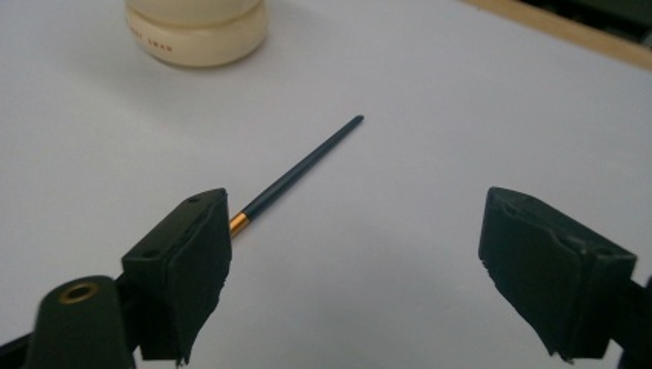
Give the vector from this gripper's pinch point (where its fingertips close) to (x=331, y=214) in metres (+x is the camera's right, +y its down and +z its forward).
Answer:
(-0.005, 0.011, 0.079)

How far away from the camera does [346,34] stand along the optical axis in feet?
0.966

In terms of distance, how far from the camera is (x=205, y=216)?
3.25 inches

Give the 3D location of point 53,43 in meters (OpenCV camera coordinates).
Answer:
(-0.202, -0.104, 0.246)

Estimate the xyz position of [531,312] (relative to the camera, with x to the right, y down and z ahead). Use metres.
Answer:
(0.047, 0.030, 0.076)

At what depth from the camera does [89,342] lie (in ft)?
0.165

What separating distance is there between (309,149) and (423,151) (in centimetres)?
7.7

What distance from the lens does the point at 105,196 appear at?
0.182 meters

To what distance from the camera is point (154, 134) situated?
0.209 m

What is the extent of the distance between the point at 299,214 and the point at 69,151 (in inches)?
5.54

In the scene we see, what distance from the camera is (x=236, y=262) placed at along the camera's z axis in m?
0.169

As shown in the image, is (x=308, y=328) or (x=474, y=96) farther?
(x=474, y=96)

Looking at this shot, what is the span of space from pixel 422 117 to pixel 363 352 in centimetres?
16.5

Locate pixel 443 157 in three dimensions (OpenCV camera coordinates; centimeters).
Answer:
(7.9, -1.8, 22.4)

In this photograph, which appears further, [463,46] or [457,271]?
[463,46]

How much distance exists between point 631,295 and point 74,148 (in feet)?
0.821

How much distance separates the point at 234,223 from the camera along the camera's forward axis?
176 millimetres

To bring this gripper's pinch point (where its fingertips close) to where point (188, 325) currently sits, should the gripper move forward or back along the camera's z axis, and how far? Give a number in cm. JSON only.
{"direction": "back", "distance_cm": 4.2}

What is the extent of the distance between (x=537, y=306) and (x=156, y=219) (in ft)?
0.566

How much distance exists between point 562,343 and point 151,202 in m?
0.186

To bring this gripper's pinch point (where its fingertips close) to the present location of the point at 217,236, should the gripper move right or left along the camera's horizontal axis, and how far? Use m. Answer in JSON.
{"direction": "left", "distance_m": 0.037}

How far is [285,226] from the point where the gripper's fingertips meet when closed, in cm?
7.9

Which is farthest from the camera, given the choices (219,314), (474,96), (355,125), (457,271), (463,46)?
(463,46)

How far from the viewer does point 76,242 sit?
16.6 cm

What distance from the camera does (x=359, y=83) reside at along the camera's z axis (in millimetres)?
259

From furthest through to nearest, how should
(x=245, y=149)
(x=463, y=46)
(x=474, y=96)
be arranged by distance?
(x=463, y=46)
(x=474, y=96)
(x=245, y=149)

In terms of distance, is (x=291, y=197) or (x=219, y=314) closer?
(x=219, y=314)
